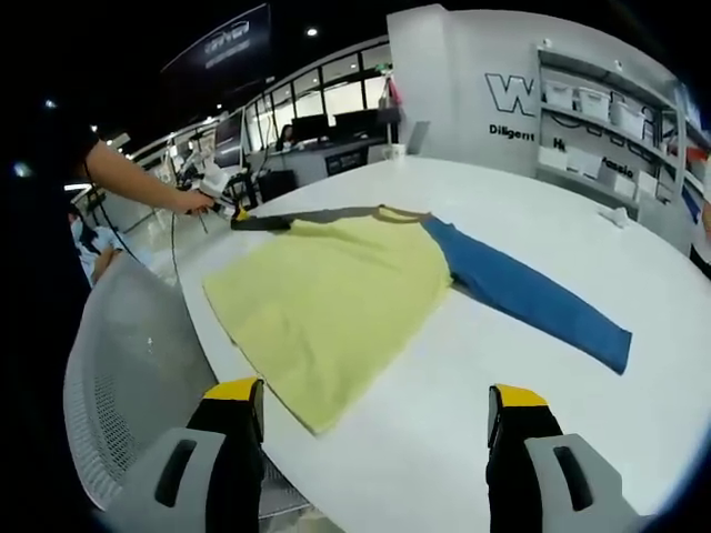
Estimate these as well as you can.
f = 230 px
Q: Distance of the garment seen at (333, 294) from the lens in inches?
A: I'd estimate 12.2 in.
Q: Which is nearer to the camera, would you say: pixel (396, 353) or pixel (500, 229)?
A: Pixel (396, 353) is closer.
Q: depth from camera for the blue sleeve seen at (533, 300)
(Unit: inches)
A: Maybe 10.2 in.
Q: camera to pixel (346, 249) distance pls
(Unit: inches)
A: Its depth is about 15.8 in.
Q: How far from the blue sleeve seen at (533, 300) is the garment seen at (333, 294) in inches?
A: Around 10.7 in.
Q: Based on this photo, what's the distance between pixel (302, 183) and pixel (304, 274) in inches?
A: Around 96.5 in, point to point.
